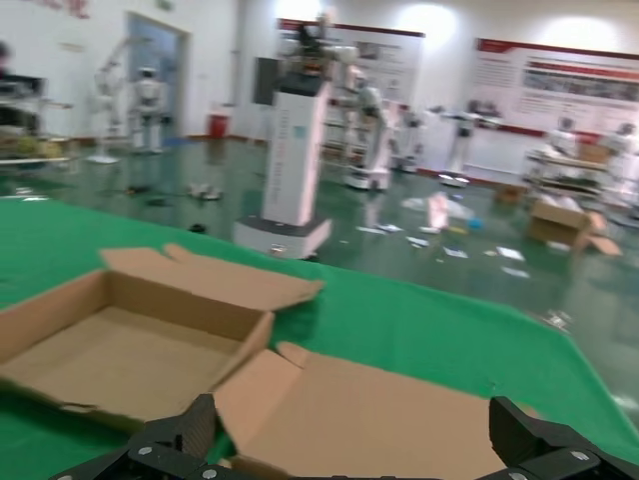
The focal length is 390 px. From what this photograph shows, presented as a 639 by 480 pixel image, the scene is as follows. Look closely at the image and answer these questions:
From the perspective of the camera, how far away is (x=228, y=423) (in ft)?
1.007

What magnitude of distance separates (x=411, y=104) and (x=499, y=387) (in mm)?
6531

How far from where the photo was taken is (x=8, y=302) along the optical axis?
20.24 inches

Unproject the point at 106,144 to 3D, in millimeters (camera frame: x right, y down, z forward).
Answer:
(-3027, -1374, 5457)

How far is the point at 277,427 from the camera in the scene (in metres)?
0.331

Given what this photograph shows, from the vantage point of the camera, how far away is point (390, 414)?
15.43 inches

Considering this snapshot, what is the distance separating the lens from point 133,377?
41.7 centimetres

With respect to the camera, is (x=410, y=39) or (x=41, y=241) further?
(x=410, y=39)

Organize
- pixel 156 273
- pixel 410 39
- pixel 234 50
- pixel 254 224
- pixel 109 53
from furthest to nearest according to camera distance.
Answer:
pixel 234 50
pixel 410 39
pixel 109 53
pixel 254 224
pixel 156 273

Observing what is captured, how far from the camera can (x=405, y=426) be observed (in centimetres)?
37.6

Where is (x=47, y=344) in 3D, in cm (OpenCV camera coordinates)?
(-31.6, 11.7, 44.5)

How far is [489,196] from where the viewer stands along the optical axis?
6.333m

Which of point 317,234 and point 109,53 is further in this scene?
point 109,53

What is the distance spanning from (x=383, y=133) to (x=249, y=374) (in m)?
5.485

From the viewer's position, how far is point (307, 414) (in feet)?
1.187

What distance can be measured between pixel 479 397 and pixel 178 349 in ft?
1.215

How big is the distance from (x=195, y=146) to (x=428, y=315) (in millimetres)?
6996

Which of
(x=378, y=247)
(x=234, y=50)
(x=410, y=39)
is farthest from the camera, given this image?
(x=234, y=50)

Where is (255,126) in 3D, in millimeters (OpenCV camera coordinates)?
(-1208, -2099, 7094)

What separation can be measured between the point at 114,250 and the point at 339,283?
379 mm

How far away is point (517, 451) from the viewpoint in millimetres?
119

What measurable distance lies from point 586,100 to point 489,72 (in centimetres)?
148.1

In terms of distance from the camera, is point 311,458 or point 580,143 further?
point 580,143
